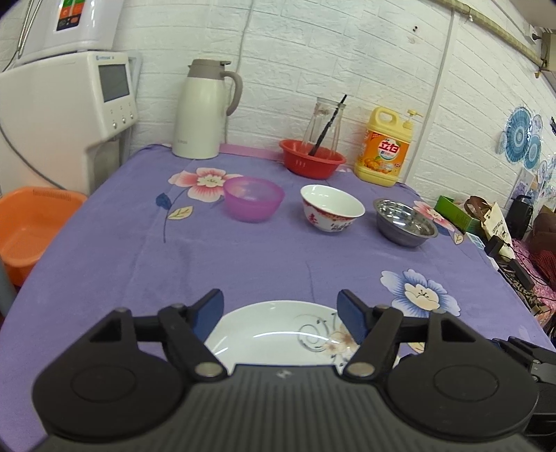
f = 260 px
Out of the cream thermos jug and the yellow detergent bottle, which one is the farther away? The yellow detergent bottle.
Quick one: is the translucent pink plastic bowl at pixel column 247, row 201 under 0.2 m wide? Yes.
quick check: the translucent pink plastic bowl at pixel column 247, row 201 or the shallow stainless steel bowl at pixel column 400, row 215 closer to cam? The translucent pink plastic bowl.
